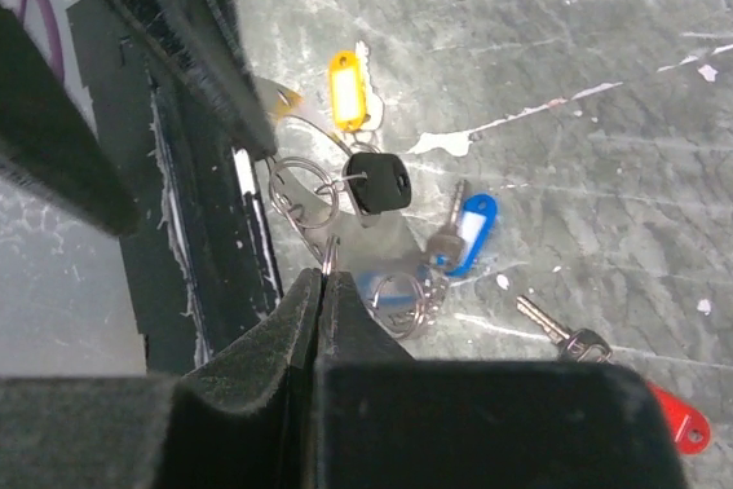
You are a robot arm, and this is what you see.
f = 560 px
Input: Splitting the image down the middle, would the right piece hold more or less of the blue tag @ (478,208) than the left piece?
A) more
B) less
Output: A)
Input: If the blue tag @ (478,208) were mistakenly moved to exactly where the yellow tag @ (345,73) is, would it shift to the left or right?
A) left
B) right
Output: A)
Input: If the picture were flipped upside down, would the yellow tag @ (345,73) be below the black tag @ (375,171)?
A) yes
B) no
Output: A)
